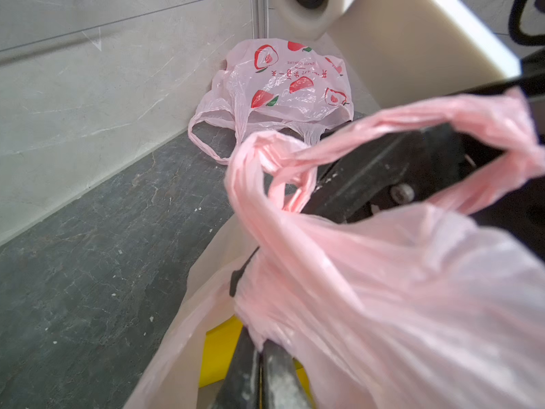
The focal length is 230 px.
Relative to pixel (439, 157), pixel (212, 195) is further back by 35.1 centimeters.
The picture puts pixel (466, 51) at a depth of 7.1 centimeters.
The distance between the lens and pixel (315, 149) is 7.2 centimeters.
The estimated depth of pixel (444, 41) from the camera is 7.3 centimeters.
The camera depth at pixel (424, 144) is 6.7 centimeters.
